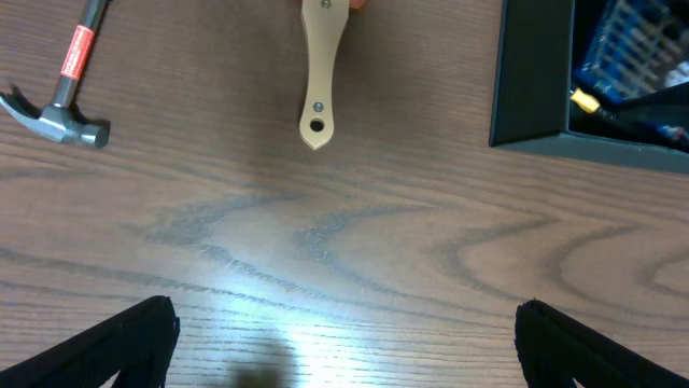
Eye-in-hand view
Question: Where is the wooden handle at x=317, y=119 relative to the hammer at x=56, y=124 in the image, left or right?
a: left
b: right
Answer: b

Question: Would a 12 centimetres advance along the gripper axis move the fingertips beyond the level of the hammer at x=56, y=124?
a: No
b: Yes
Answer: a

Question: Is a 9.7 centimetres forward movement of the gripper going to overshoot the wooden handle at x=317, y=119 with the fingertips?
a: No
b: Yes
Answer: a

